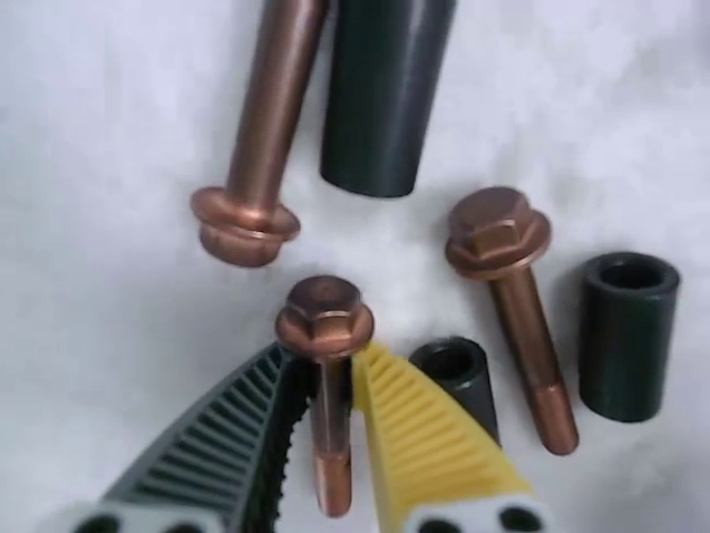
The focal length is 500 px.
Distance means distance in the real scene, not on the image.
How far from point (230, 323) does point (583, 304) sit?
82mm

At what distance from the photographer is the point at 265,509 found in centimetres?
8.3

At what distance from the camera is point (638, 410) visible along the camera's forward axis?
0.114m

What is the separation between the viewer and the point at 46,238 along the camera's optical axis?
11.4cm

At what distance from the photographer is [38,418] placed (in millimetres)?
140

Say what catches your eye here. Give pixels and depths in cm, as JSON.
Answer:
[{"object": "loose sleeve", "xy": [628, 335], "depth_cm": 10.6}, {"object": "loose bolt", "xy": [505, 289], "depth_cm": 10.7}, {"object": "copper bolt", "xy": [323, 315], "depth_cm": 10.2}]

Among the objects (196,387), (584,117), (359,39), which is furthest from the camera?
(196,387)

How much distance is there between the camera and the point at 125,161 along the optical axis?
0.106 metres

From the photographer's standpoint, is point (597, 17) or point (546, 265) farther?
point (546, 265)

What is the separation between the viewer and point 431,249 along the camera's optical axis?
0.115 meters

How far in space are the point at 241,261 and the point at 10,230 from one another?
57mm

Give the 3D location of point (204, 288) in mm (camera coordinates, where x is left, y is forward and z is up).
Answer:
(36, 120, -5)

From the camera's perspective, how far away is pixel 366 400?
105 millimetres

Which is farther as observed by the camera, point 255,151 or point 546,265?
point 546,265

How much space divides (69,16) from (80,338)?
7.5 cm

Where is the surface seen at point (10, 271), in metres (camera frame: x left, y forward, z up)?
(0.081, 0.118, -0.001)

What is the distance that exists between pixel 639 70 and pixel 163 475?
0.112 meters

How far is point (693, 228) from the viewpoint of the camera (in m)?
0.112
